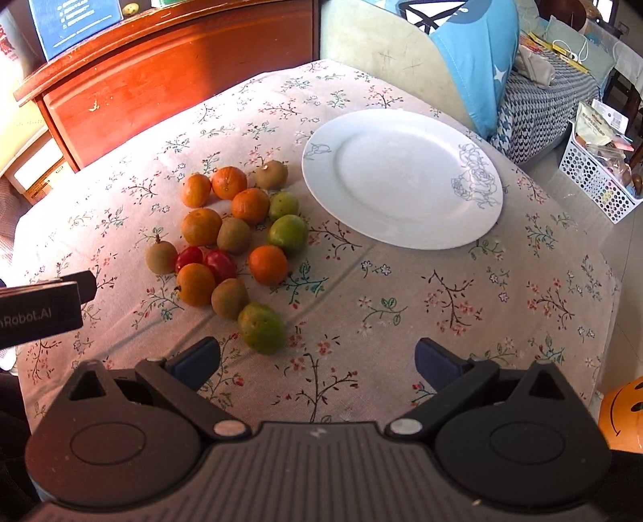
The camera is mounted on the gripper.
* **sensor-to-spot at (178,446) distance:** 4.7 centimetres
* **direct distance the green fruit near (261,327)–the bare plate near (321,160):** 17.7 centimetres
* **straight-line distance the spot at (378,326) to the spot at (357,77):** 38.3 centimetres
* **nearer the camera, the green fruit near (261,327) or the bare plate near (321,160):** the green fruit
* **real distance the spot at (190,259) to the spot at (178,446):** 19.2 centimetres
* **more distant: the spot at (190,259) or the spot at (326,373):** the spot at (190,259)
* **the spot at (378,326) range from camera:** 20.6 centimetres
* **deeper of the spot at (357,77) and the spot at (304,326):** the spot at (357,77)
